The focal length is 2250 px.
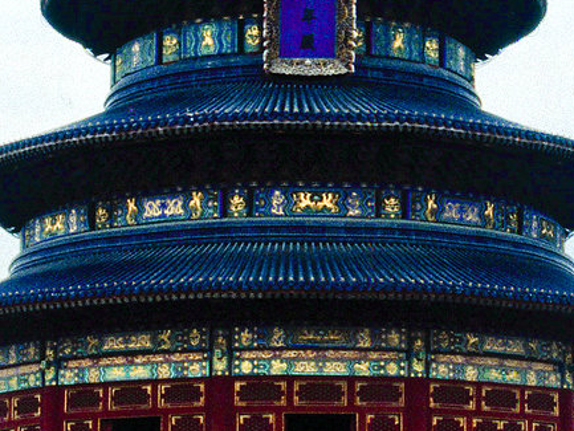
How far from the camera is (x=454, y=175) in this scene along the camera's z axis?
5179 cm

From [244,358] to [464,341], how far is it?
491 centimetres

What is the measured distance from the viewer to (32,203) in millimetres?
54560

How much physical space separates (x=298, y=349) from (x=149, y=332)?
338 centimetres

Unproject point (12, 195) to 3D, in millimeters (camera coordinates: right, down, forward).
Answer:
(-6669, -483, 54686)

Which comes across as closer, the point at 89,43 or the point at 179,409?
the point at 179,409

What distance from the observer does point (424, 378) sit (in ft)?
160

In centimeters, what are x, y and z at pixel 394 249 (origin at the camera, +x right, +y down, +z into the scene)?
(238, 76, 4978)

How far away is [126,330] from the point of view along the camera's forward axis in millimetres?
49511

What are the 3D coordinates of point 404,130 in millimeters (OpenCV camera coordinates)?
(2595, -1866, 49517)

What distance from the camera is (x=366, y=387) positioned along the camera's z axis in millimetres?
48352

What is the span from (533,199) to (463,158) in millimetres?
3083

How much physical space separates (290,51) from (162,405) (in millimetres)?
9456

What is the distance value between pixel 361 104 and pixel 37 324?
8890 mm

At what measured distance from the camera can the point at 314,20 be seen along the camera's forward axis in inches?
2087

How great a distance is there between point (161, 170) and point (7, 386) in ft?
20.1

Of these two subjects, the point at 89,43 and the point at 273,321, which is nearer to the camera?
the point at 273,321

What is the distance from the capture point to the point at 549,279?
51278mm

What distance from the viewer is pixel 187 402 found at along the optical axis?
48.5 metres

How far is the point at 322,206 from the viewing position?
166 feet
